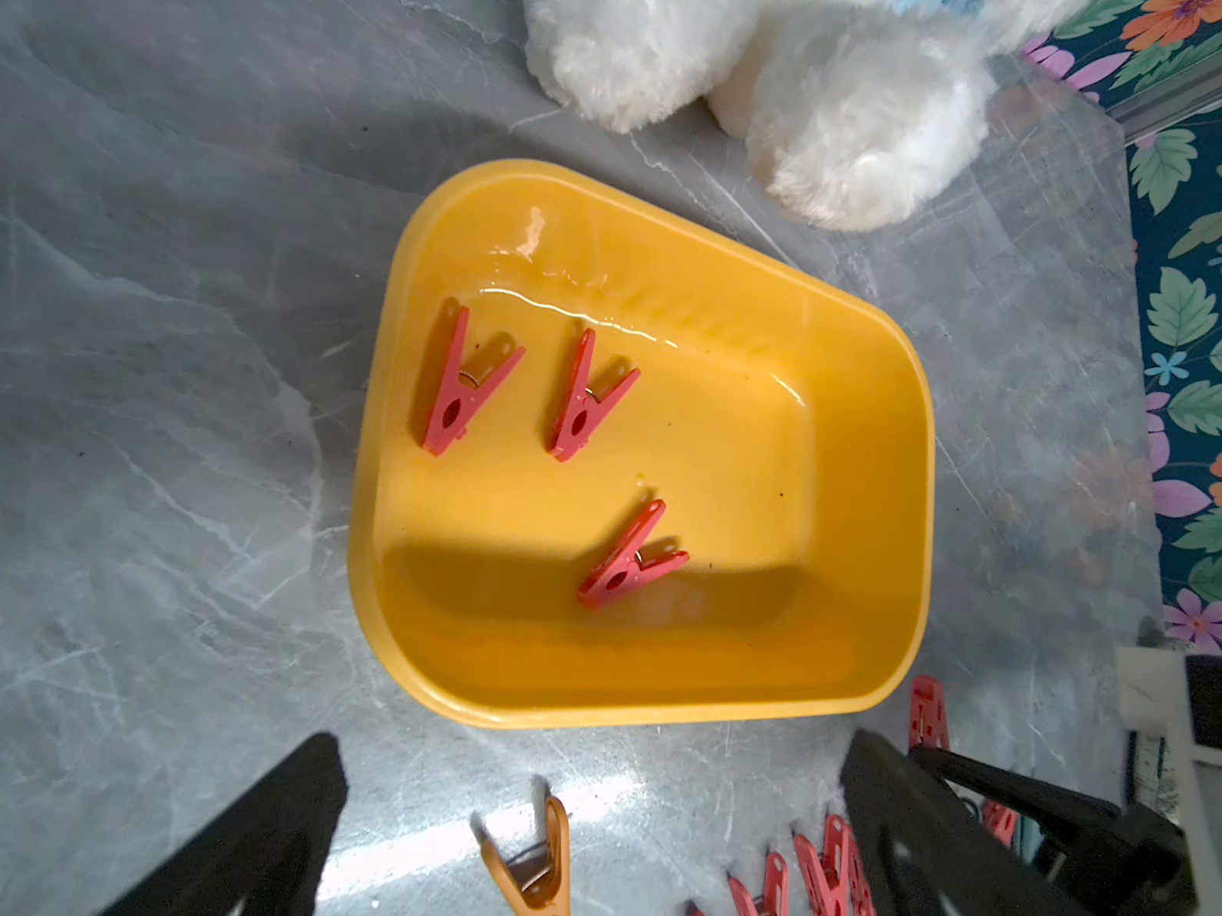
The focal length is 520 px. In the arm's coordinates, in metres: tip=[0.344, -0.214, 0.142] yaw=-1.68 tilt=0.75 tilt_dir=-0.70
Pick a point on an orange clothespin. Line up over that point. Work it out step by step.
Orange clothespin: at (533, 898)
Spot straight below the gripper: (463, 643)
Offset right in the picture ≈ 0.031 m
Offset up in the picture ≈ -0.095 m
Picture right, in the arm's axes = (cos(yaw), sin(yaw)) = (cos(-1.68), sin(-1.68)) = (-0.109, -0.994)
Picture up, in the arm's axes = (-sin(yaw), cos(yaw)) = (0.994, -0.109)
Move = offset right × picture right + offset up × picture up = 0.031 × (-0.109, -0.994) + (-0.095) × (0.994, -0.109) = (-0.098, -0.020) m
Goal = tip + move = (0.344, -0.214) + (-0.098, -0.020) = (0.246, -0.234) m
Length of the move = √((-0.098)² + (-0.020)²) = 0.100 m
Already lined up (within 0.02 m)? 0.100 ≥ 0.02, so no
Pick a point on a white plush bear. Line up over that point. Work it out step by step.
White plush bear: at (852, 88)
Spot straight below the gripper: (463, 643)
Offset right in the picture ≈ 0.094 m
Offset up in the picture ≈ 0.171 m
Picture right, in the arm's axes = (cos(yaw), sin(yaw)) = (cos(-1.68), sin(-1.68)) = (-0.109, -0.994)
Picture up, in the arm's axes = (-sin(yaw), cos(yaw)) = (0.994, -0.109)
Move = offset right × picture right + offset up × picture up = 0.094 × (-0.109, -0.994) + 0.171 × (0.994, -0.109) = (0.160, -0.112) m
Goal = tip + move = (0.344, -0.214) + (0.160, -0.112) = (0.504, -0.326) m
Length of the move = √(0.160² + (-0.112)²) = 0.195 m
Already lined up (within 0.02 m)? 0.195 ≥ 0.02, so no
